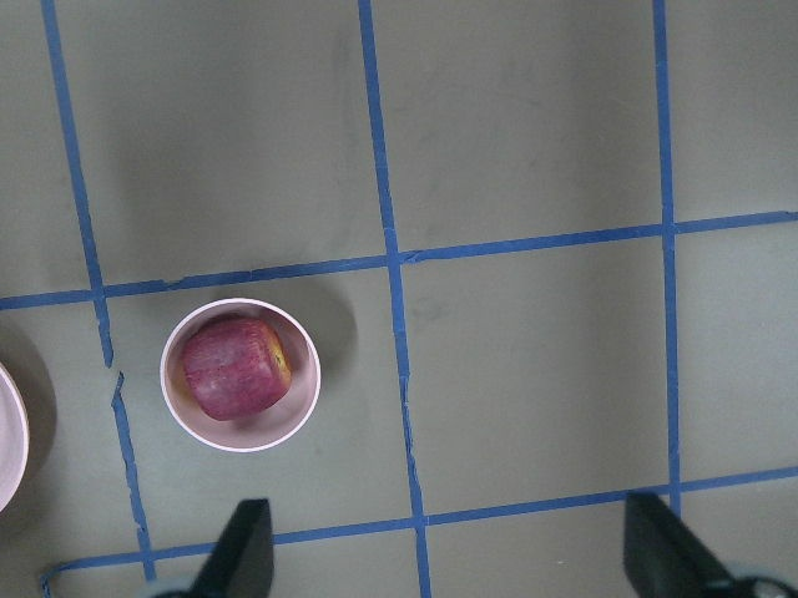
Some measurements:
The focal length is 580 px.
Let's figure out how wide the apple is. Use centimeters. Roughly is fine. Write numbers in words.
Seven centimetres.
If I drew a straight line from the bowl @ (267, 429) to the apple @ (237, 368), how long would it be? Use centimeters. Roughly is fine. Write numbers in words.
Six centimetres.
